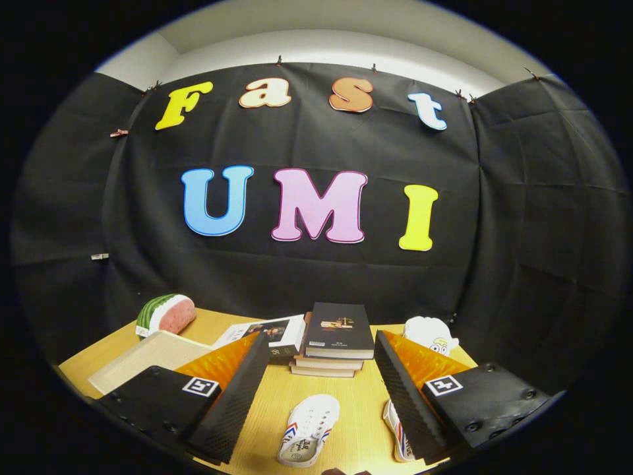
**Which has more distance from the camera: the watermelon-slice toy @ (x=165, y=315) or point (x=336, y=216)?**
point (x=336, y=216)

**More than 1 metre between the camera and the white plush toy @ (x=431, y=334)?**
no

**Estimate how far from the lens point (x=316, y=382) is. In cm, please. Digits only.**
41.5

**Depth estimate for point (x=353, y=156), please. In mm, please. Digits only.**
826

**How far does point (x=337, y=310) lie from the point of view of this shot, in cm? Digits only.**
62.4

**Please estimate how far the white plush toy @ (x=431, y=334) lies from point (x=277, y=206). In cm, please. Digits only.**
74.2

